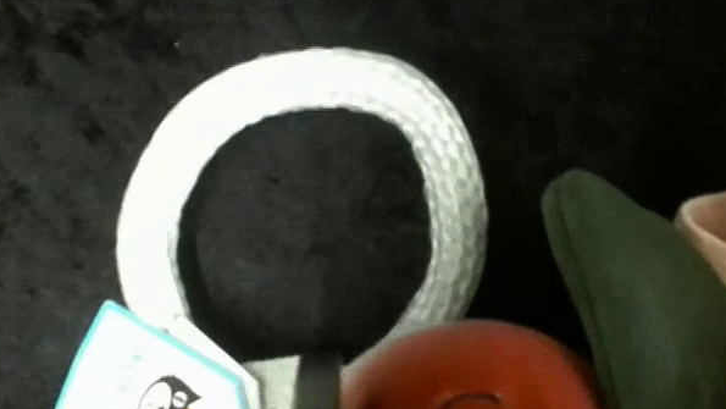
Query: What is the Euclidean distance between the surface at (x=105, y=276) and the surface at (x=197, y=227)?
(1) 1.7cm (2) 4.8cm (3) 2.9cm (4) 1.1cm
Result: 3
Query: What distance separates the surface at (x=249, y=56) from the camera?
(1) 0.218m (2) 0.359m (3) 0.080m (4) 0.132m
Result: 1
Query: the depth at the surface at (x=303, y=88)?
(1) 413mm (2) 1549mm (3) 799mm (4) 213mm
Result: 4
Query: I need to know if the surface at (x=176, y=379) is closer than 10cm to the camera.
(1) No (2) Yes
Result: 1
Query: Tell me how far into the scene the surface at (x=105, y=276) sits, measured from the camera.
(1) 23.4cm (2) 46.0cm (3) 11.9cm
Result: 1
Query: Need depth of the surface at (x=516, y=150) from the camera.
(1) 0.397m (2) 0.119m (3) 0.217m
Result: 3
